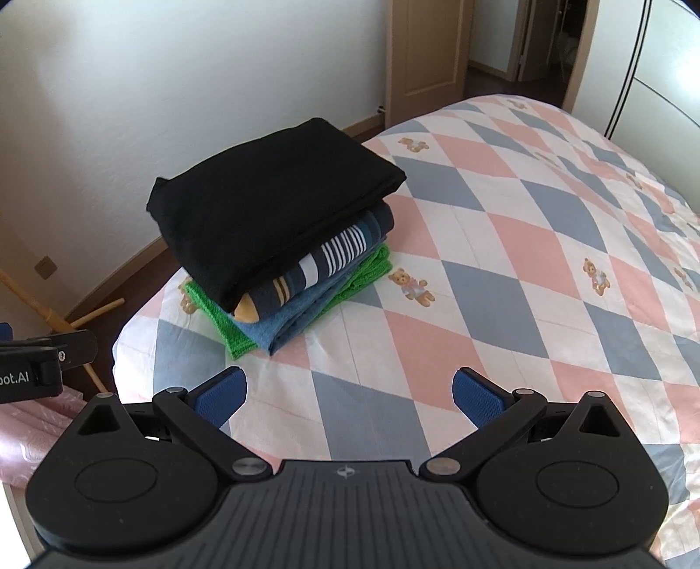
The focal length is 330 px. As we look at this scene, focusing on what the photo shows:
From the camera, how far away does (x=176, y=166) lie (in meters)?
1.12

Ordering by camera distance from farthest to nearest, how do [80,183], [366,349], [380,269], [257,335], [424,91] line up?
[424,91]
[80,183]
[380,269]
[366,349]
[257,335]

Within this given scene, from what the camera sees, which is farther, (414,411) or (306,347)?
(306,347)

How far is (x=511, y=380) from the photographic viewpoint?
0.41m

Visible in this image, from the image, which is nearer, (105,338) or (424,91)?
(105,338)

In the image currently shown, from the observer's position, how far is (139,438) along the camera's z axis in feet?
0.20

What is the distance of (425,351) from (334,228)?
0.665ft

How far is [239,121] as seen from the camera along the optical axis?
1.19 metres

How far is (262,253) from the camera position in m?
0.31

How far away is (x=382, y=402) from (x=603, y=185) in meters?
0.80

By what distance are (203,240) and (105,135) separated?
98.3 centimetres

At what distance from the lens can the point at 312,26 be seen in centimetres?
104.8

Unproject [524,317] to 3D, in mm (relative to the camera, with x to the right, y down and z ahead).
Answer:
(274, 29, 459)

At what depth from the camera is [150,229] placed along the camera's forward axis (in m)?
1.20

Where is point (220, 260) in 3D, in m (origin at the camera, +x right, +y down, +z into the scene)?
(-0.128, -0.038, 0.309)

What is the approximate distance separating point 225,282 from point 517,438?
0.28 m

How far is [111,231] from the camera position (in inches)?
41.51

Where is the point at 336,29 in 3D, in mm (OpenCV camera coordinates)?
(-58, -1227, 1127)

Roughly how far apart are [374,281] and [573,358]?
1.133 feet

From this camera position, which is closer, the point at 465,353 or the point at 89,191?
the point at 465,353

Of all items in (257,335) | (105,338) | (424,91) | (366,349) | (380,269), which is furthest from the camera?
(424,91)

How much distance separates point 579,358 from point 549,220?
0.857 ft

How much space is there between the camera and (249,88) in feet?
3.61
